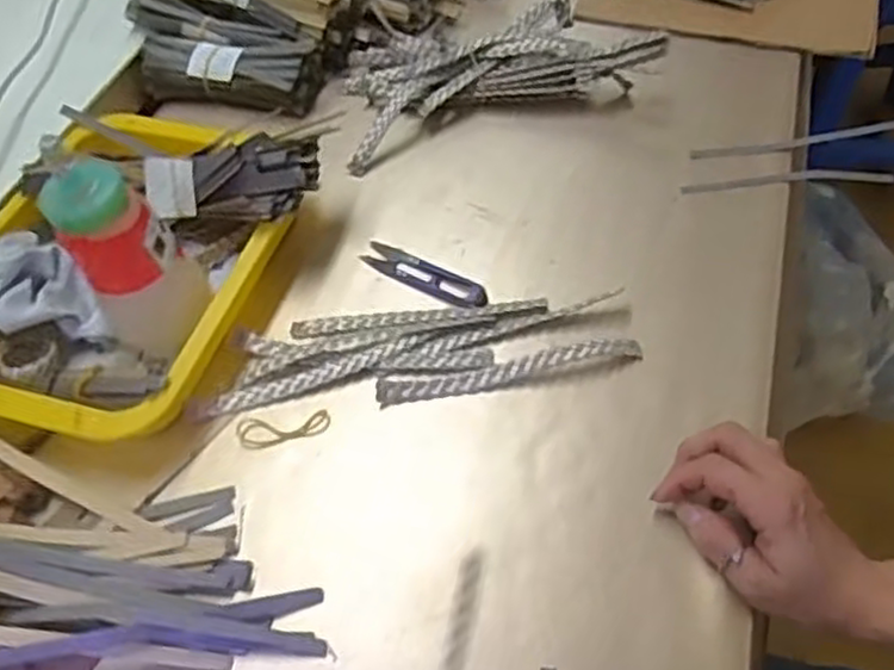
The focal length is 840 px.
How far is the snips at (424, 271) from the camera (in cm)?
58.9
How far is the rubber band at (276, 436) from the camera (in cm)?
51.8
